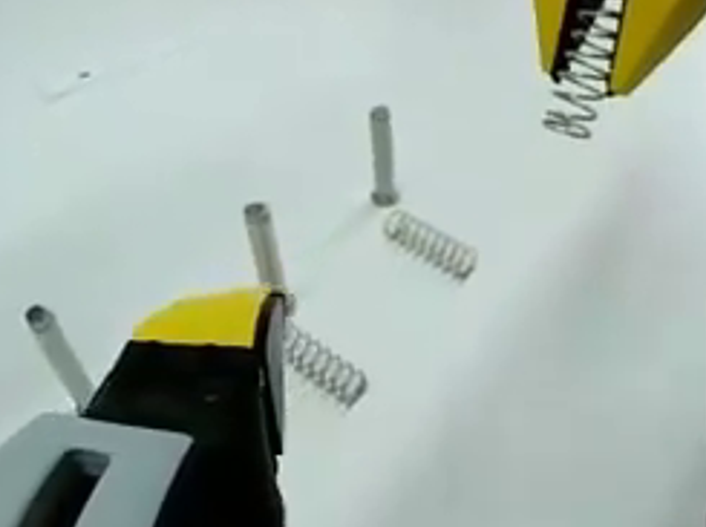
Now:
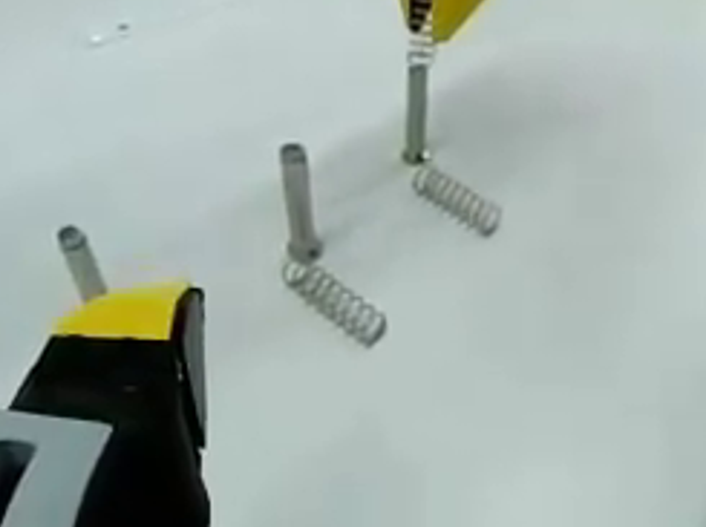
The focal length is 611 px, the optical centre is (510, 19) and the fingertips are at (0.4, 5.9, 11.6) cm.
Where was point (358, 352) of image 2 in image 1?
[339, 412]
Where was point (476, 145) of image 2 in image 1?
[446, 184]
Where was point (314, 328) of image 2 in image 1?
[293, 389]
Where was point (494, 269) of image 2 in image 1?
[473, 315]
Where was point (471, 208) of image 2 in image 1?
[445, 252]
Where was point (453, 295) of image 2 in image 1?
[433, 345]
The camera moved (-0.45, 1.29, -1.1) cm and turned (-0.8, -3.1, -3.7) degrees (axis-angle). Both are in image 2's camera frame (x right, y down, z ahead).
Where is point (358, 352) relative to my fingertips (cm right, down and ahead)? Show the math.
Match in image 1: (339, 412)
Lens distortion: too large to triangulate
Estimated depth ≈ 21.0 cm
Right of the camera ≈ -6.0 cm
Down from the camera ≈ 13.1 cm
Offset = (right, down, depth) - fingertips = (-6.0, 13.1, 21.0) - (0.4, 5.9, 11.6) = (-6.4, 7.2, 9.4) cm
Is that point where the fingertips would close? no
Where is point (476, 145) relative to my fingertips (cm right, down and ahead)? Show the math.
Match in image 1: (446, 184)
Lens distortion: small
With the camera's turn undone = (446, 184) rotated by (0.8, 3.1, 3.7) degrees = (469, 171)
Shift in y = 171 - 145 = 26 px
Pixels from centre = 171 - 19 = 152 px
Depth = (focal length * move down - pixels from centre * move ahead) / shift = (611 * 1.29 - 152 * (-1.1)) / 26 = (788.19 - (-167.2)) / 26 = 955.39 / 26 = 36.7 cm
Right of the camera = (x - centre x) * depth / focal length = (476 - 510) * 36.7 / 611 = -2.0 cm
Down from the camera = (y - centre y) * depth / focal length = (145 - 19) * 36.7 / 611 = 7.6 cm
Offset = (right, down, depth) - fingertips = (-2.0, 7.6, 36.7) - (0.4, 5.9, 11.6) = (-2.4, 1.7, 25.1) cm
Is that point where the fingertips would close? no
